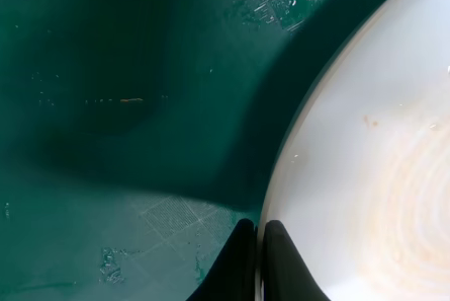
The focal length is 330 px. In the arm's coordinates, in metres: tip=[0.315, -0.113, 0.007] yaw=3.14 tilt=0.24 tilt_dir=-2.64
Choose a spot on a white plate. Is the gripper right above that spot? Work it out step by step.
White plate: at (425, 193)
Going straight down, the gripper lands at: (249, 211)
Offset right in the image ≈ 0.063 m
Offset up in the image ≈ 0.000 m
Image right, in the arm's axes = (cos(yaw), sin(yaw)) = (cos(3.14), sin(3.14)) = (-1.000, 0.002)
Image up, in the arm's axes = (-sin(yaw), cos(yaw)) = (-0.002, -1.000)
Move = offset right × image right + offset up × image up = 0.063 × (-1.000, 0.002) + 0.000 × (-0.002, -1.000) = (-0.063, 0.000) m
New position = tip + move = (0.315, -0.113) + (-0.063, 0.000) = (0.252, -0.113) m
Distance to move = √((-0.063)² + 0.000²) = 0.063 m
Lined up (within 0.02 m)? 0.063 ≥ 0.02, so no
